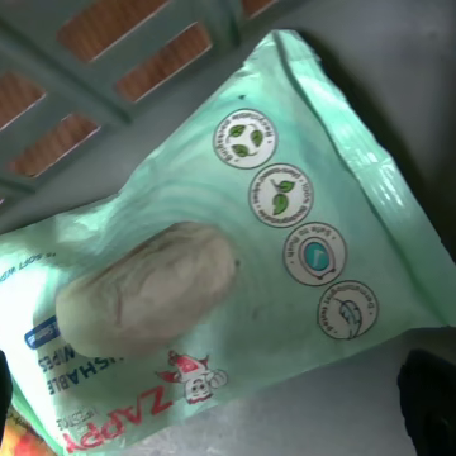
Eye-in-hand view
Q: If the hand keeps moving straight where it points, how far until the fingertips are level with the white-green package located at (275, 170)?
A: Estimated 19 millimeters.
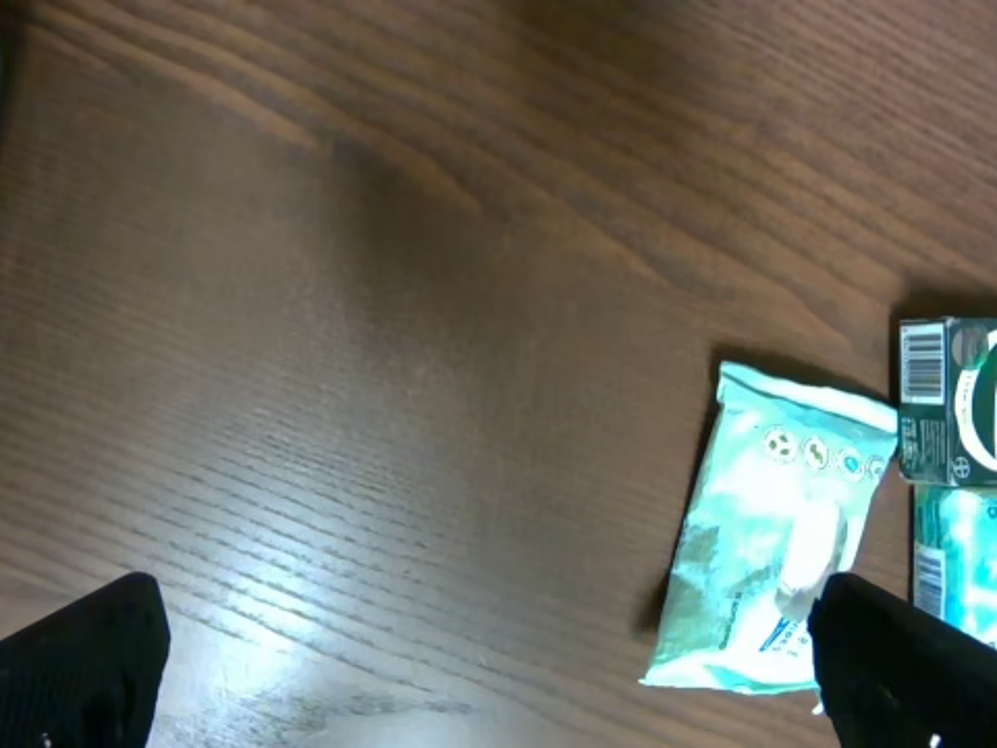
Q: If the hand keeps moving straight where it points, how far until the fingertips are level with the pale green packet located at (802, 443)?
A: Estimated 138 millimeters.
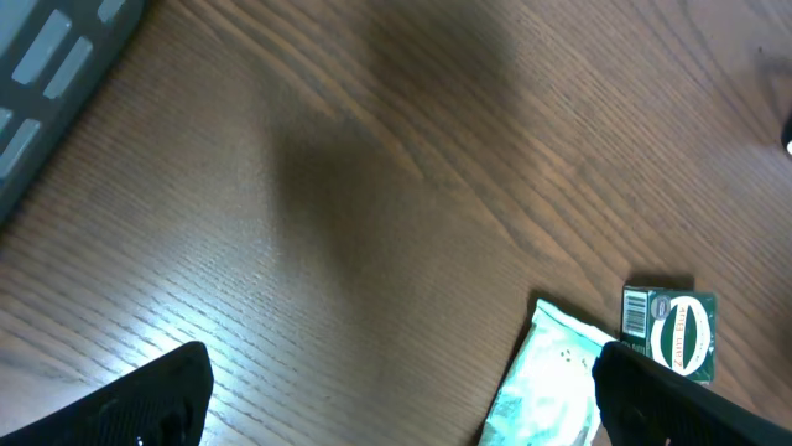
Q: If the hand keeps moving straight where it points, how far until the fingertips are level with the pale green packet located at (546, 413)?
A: Estimated 95 millimeters.
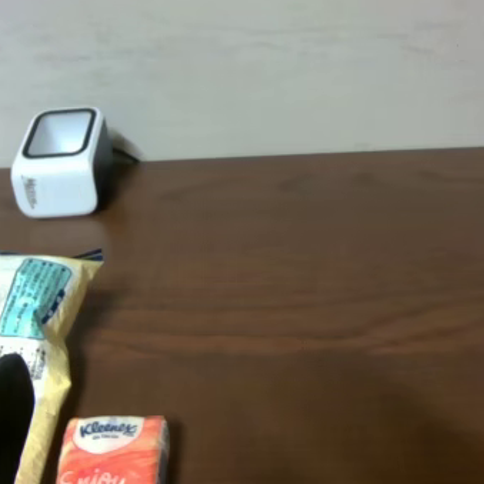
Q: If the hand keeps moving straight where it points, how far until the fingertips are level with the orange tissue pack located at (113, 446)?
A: Estimated 89 millimeters.
